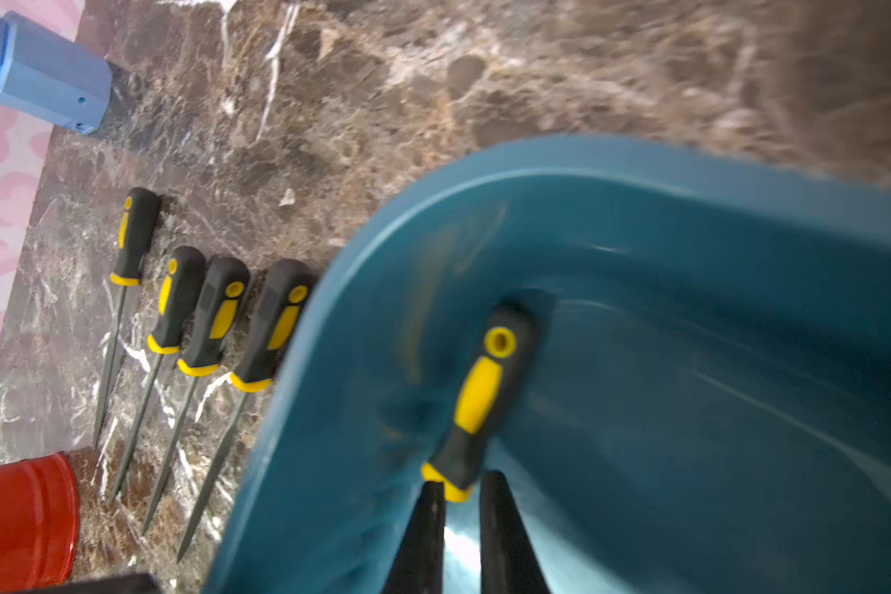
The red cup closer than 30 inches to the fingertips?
yes

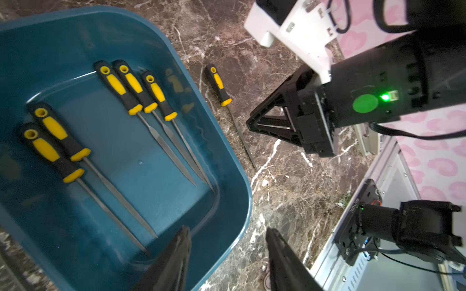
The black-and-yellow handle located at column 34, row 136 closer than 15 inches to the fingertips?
yes

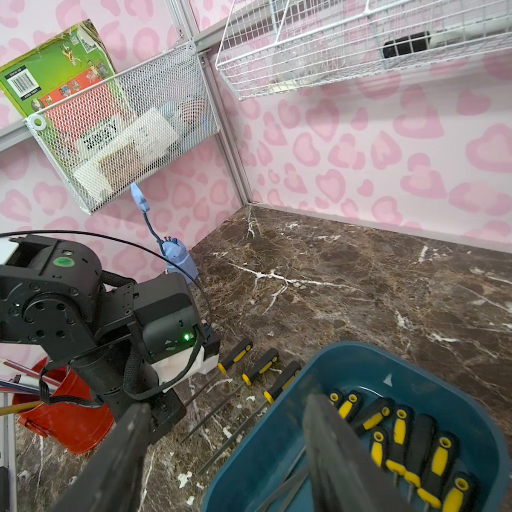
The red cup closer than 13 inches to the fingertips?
no

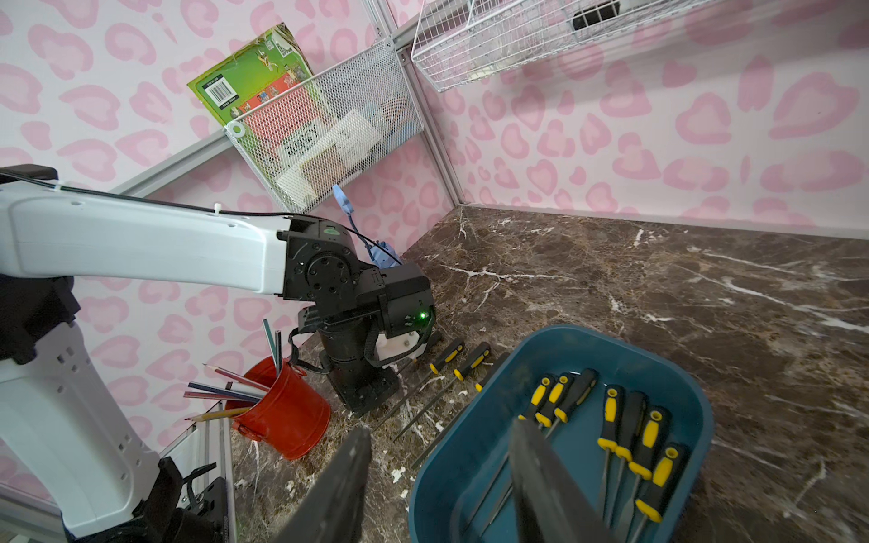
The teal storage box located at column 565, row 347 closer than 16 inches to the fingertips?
yes

